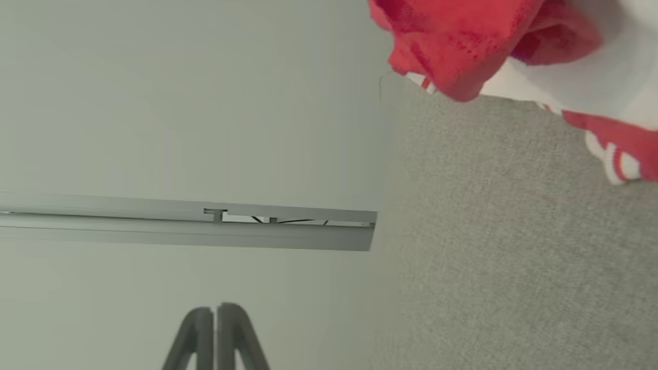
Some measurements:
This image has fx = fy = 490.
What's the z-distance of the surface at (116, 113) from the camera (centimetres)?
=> 65 cm
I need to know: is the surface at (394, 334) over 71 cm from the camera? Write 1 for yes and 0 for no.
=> 0
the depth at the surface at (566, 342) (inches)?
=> 8 in
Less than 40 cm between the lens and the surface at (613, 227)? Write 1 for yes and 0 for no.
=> 1
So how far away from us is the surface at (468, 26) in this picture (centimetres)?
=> 17 cm
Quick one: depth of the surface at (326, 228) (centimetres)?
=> 76 cm
